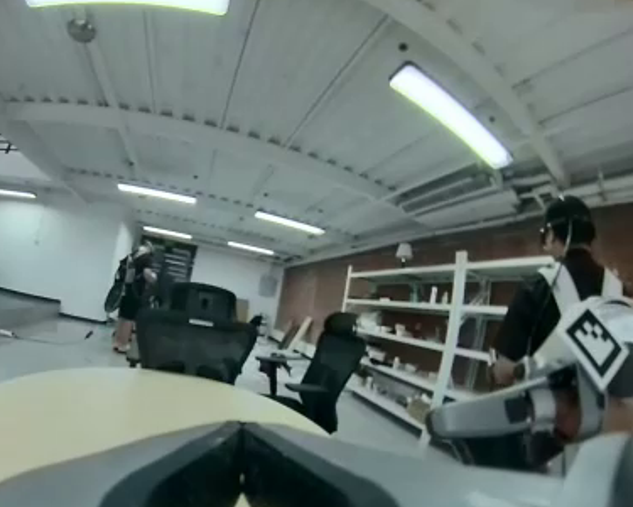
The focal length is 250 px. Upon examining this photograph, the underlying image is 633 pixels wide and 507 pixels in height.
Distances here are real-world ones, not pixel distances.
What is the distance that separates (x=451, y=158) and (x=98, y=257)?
16.928ft

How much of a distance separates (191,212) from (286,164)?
2.453 meters

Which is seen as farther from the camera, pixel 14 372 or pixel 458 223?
pixel 458 223

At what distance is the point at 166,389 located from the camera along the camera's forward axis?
2.099ft

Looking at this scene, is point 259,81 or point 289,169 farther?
point 289,169

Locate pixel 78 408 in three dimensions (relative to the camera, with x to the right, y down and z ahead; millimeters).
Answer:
(-542, 356, 351)

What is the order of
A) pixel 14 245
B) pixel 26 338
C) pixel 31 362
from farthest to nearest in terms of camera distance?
1. pixel 14 245
2. pixel 26 338
3. pixel 31 362

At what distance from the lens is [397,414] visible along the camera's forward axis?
258.7 cm

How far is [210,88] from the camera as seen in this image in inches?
75.80

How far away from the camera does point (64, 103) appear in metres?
1.659

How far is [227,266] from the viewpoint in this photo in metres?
4.578

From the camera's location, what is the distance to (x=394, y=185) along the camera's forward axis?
3329mm

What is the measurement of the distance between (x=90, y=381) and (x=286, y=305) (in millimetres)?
4744

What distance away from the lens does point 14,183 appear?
254.1cm

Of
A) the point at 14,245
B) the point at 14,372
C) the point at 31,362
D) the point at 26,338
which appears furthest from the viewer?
the point at 14,245

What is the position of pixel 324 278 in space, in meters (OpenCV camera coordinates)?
(0.165, 0.454, 4.899)

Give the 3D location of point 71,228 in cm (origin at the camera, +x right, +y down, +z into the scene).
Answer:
(-409.1, -63.5, 312.1)

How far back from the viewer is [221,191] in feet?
12.862

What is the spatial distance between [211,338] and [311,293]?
4.133 meters

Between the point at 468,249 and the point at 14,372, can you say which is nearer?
the point at 14,372

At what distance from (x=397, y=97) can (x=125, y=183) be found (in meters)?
3.316

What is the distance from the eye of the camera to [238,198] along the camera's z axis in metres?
4.145

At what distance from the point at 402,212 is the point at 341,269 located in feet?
5.589
